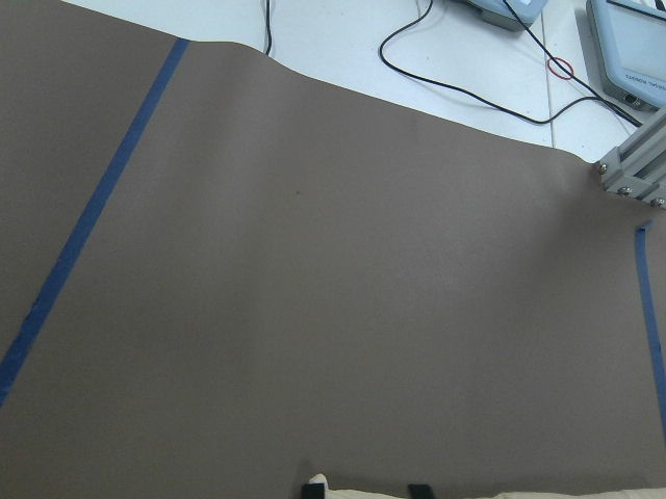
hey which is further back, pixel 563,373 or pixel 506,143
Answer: Pixel 506,143.
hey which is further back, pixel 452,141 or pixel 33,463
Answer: Pixel 452,141.
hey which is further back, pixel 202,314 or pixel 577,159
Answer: Pixel 577,159.
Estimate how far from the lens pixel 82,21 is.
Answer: 37.0 cm.
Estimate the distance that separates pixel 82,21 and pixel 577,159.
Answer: 41.9 cm.
